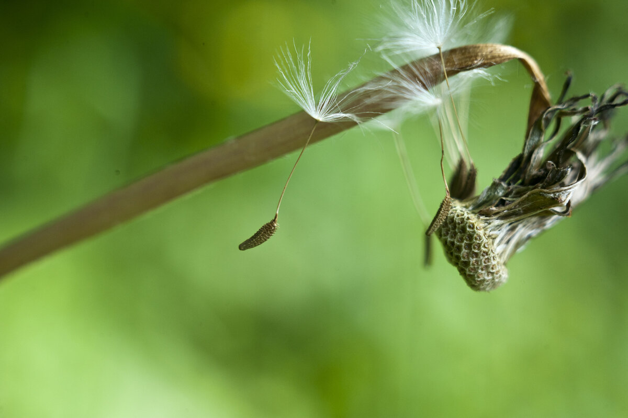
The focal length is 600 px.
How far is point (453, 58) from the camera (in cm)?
5.2
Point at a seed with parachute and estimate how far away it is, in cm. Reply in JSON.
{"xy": [260, 235], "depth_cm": 5.3}
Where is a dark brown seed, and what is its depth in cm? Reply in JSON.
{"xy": [440, 215], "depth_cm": 5.1}
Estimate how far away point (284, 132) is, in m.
0.05
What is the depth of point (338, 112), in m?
0.05
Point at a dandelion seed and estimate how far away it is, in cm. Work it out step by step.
Pixel: (314, 108)
Opposite edges: (265, 241), (308, 44)
Size in the image = √((308 − 265)² + (241 − 44)²) = 202 px
True size ≈ 1.9 cm
Distance from the camera = focal length × true size / size in the image = 600 × 1.9 / 202 = 5.6 cm
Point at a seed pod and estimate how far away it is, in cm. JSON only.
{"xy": [471, 249], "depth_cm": 5.2}
